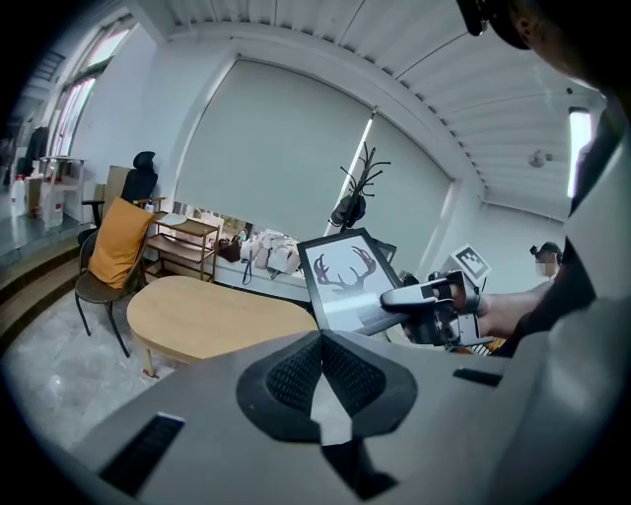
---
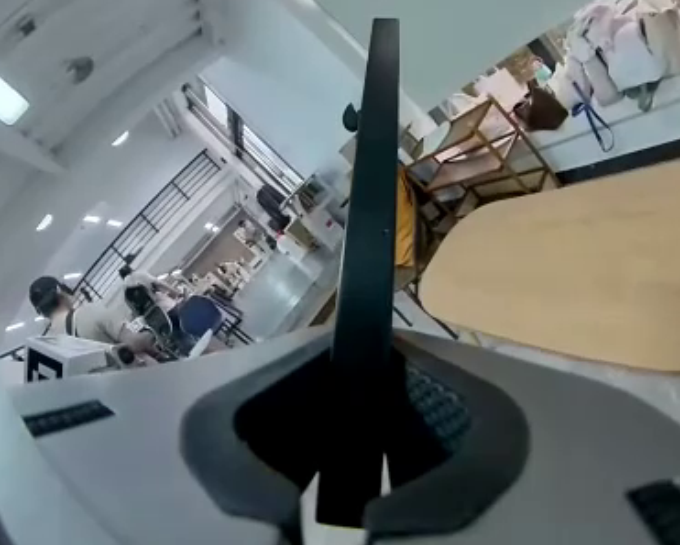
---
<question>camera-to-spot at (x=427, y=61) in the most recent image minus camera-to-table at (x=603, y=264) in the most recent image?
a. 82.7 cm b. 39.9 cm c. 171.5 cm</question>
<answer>a. 82.7 cm</answer>
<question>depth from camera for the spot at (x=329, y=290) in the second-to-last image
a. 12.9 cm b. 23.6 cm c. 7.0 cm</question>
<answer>b. 23.6 cm</answer>
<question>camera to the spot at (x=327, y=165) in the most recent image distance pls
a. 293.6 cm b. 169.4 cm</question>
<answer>a. 293.6 cm</answer>
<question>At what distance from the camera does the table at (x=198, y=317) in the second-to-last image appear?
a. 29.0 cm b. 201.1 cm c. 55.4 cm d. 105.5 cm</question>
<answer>c. 55.4 cm</answer>
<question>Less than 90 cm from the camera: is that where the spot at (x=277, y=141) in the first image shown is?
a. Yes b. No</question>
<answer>b. No</answer>
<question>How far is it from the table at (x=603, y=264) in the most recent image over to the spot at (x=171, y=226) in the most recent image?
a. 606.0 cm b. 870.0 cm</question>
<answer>a. 606.0 cm</answer>
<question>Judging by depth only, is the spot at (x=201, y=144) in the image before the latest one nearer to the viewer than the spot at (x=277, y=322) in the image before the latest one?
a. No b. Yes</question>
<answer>a. No</answer>
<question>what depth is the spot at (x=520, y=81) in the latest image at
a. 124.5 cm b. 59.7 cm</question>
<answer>a. 124.5 cm</answer>
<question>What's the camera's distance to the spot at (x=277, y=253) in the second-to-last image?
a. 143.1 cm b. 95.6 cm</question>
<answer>a. 143.1 cm</answer>
